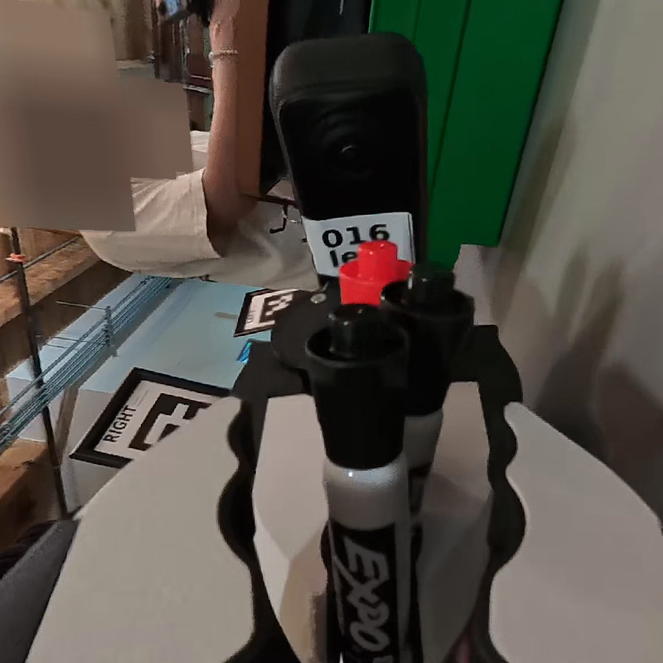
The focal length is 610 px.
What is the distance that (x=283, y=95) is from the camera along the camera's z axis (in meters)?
0.187

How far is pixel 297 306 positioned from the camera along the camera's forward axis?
0.236 m

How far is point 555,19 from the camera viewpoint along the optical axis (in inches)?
14.47

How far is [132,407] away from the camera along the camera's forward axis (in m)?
1.061

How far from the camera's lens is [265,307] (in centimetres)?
193.1

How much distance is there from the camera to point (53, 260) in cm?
493.3

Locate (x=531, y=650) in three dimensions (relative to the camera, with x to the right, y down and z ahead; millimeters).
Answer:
(24, 39, 66)

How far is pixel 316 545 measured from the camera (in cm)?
14.9

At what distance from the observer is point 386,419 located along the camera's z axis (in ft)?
0.347

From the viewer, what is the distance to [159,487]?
0.098m
